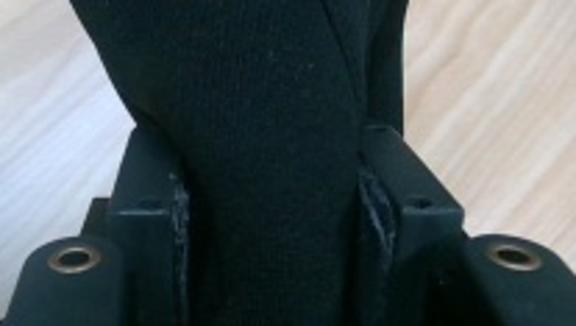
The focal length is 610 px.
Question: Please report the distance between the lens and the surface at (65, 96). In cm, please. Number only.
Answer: 25.9

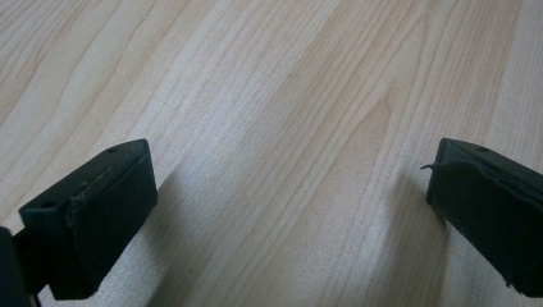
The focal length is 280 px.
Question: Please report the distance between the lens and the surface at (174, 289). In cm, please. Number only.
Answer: 8.8

